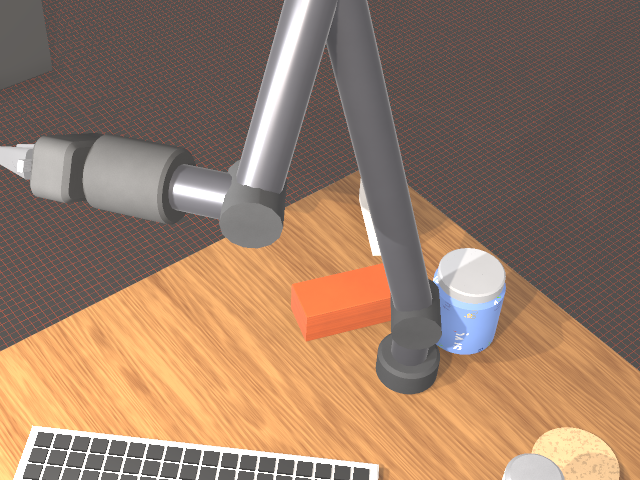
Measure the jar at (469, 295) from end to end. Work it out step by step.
Actual size ≈ 11.8 cm
Edges: (469, 248), (469, 353)
Size in pixels = 353 - 248 = 105 px
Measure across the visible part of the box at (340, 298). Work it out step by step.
Actual size ≈ 6.6 cm
Edges: (334, 274), (348, 330)
Size in pixels = sqrt((348 - 334)^2 + (330 - 274)^2) = 58 px
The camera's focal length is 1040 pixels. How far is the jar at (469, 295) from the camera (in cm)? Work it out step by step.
Depth = focal length * actual size / size in pixels = 1040 * 11.8 / 105 = 116.9 cm
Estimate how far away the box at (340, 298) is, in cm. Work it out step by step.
Depth = focal length * actual size / size in pixels = 1040 * 6.6 / 58 = 118.3 cm
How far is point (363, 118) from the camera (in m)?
0.886
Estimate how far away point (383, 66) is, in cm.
273.9
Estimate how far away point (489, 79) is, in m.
2.719
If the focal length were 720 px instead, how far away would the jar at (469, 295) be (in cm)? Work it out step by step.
Depth = focal length * actual size / size in pixels = 720 * 11.8 / 105 = 80.9 cm
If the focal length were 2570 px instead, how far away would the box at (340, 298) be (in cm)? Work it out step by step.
Depth = focal length * actual size / size in pixels = 2570 * 6.6 / 58 = 292.4 cm
